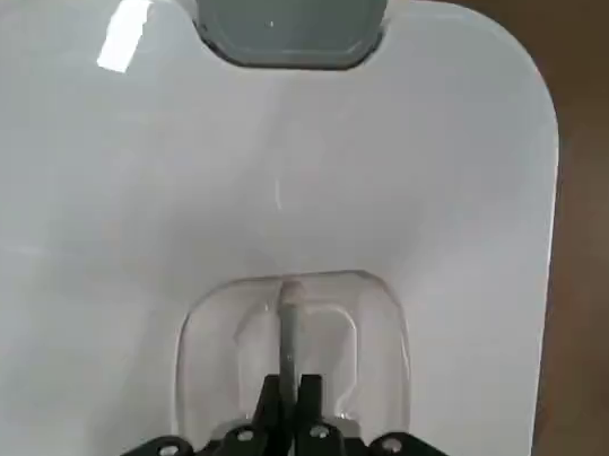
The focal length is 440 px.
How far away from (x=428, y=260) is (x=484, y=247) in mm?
25

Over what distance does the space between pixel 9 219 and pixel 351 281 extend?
0.118 m

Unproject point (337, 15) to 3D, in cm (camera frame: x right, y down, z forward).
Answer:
(1.1, -7.2, 15.0)

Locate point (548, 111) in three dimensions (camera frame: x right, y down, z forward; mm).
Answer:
(100, -48, 175)

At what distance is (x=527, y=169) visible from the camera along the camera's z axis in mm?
177

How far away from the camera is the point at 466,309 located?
0.180 metres

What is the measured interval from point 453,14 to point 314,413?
0.149m

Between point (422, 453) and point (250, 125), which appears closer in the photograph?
point (422, 453)

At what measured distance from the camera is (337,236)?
0.546ft

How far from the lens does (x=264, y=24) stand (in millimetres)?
147

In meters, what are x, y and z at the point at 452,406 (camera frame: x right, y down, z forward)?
(0.064, 0.078, 0.184)

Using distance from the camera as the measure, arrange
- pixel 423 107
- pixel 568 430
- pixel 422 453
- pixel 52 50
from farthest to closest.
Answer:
pixel 568 430 > pixel 423 107 > pixel 52 50 > pixel 422 453

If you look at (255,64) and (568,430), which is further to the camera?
(568,430)

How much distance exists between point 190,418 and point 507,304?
0.450ft

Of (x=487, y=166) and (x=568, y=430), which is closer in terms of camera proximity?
(x=487, y=166)

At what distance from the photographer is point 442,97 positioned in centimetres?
16.5

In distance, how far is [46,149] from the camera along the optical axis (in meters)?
0.140

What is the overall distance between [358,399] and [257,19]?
149mm

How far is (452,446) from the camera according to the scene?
188mm

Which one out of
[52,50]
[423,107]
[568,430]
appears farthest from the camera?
[568,430]

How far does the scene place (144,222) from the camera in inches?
6.00

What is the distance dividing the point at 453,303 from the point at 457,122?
0.073 m

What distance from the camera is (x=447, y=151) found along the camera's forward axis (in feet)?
0.552
